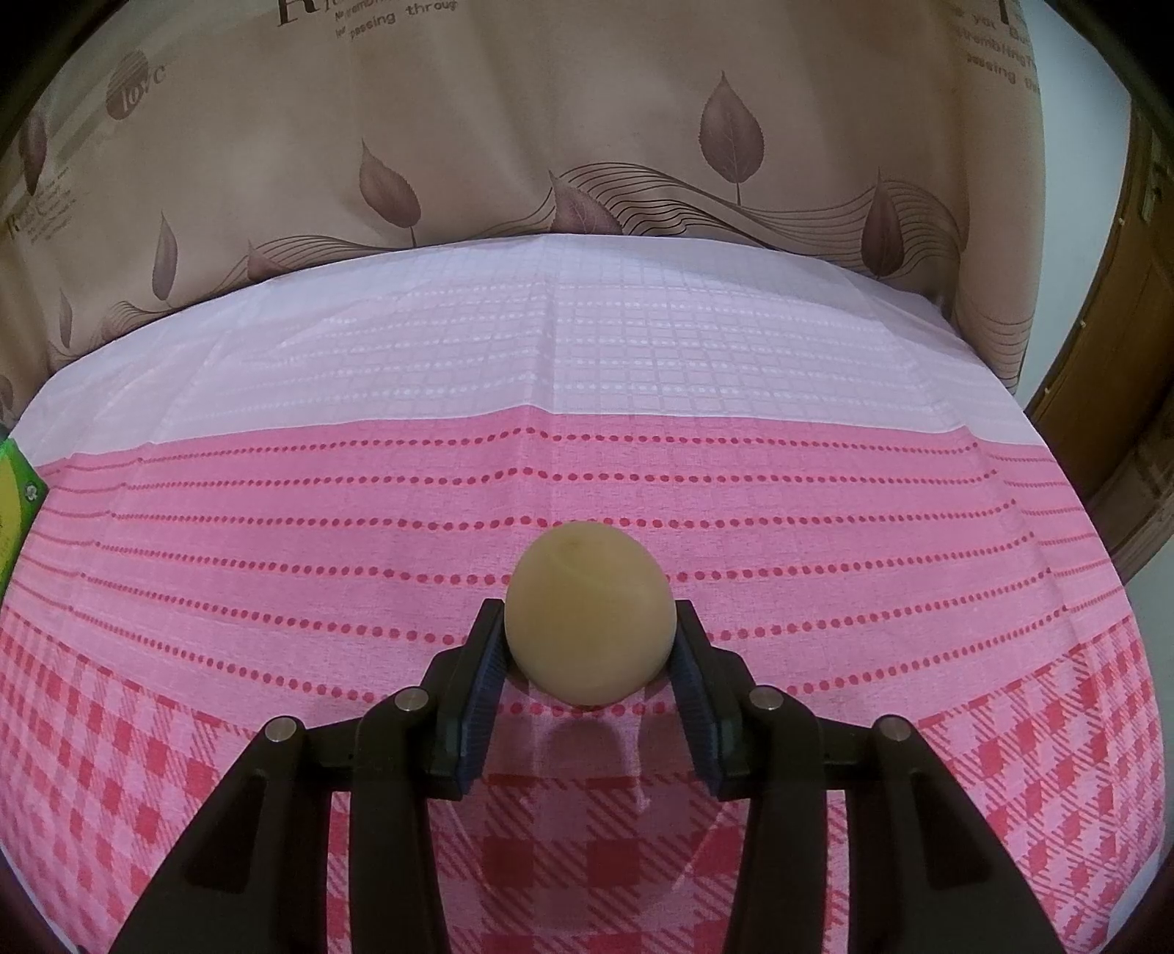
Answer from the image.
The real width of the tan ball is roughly 3.9 centimeters.
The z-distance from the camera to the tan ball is 9.5 centimeters.
